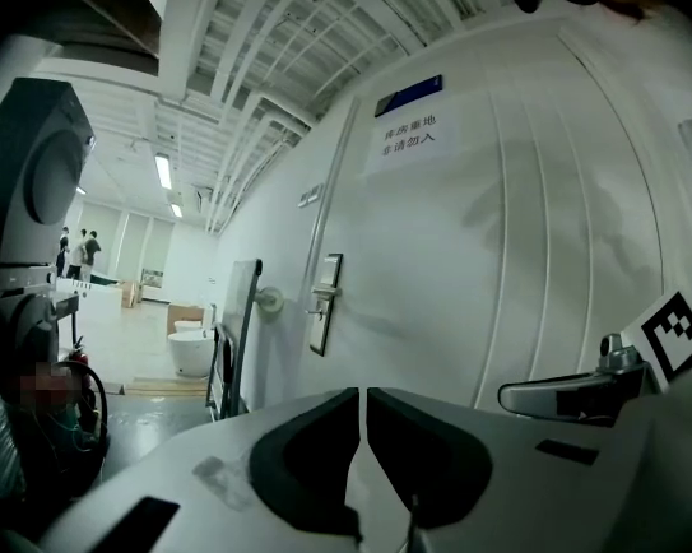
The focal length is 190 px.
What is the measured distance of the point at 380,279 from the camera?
18.82 inches

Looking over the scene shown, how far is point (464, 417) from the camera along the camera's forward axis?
0.057 meters

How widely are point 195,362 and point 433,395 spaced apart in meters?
2.587

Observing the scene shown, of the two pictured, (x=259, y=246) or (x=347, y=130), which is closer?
(x=347, y=130)

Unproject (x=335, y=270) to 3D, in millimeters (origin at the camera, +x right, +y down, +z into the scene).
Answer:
(-32, -18, 595)

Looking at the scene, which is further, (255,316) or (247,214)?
(247,214)

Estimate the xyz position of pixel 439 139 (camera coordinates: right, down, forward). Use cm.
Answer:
(24.2, -37.7, 43.4)

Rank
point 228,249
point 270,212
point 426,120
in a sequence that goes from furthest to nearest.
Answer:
point 228,249
point 270,212
point 426,120

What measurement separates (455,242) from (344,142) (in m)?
0.711

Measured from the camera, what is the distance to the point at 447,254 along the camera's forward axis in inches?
14.43

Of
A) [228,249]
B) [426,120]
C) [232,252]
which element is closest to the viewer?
[426,120]

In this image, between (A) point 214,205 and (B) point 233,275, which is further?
(A) point 214,205

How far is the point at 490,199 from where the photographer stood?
0.321m

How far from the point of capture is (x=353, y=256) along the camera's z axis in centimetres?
56.7

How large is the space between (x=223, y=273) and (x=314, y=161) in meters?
2.740

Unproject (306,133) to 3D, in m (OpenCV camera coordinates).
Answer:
(-0.328, -1.156, 1.372)

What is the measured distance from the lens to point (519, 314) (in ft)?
0.816

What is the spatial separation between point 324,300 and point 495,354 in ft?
1.549

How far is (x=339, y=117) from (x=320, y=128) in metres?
0.252

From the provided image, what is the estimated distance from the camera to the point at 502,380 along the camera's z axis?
0.784ft

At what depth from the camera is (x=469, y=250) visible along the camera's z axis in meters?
0.336

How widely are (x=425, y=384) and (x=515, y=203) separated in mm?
403

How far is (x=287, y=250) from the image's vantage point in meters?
1.026
